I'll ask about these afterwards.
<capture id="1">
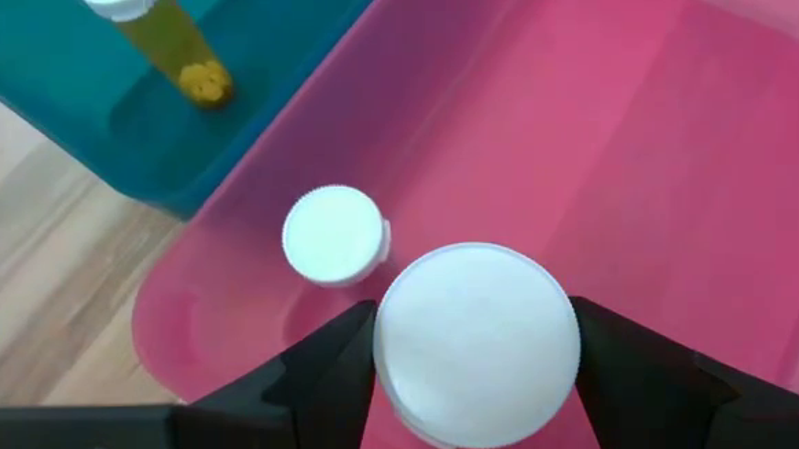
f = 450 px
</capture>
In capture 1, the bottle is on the left.
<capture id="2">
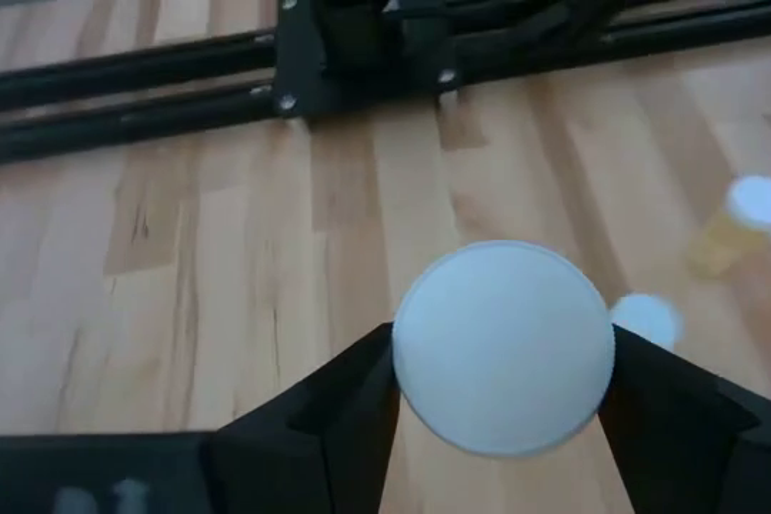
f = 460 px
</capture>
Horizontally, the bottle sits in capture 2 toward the right.
